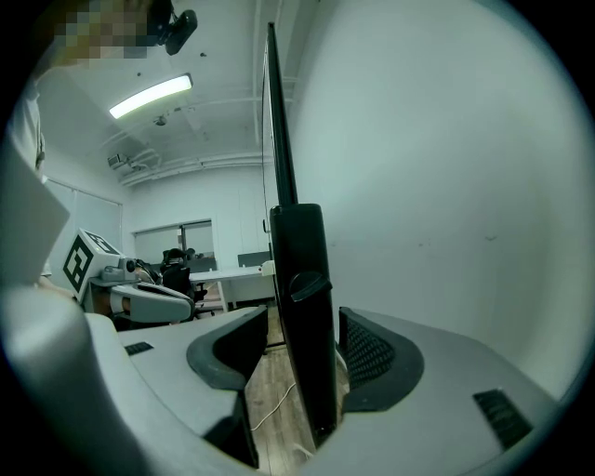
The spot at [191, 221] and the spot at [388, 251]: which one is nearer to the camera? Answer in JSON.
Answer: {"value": "spot at [388, 251]"}
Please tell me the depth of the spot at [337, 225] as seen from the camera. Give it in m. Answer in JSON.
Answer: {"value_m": 1.02}
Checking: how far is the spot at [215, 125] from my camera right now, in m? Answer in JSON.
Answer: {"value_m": 2.08}
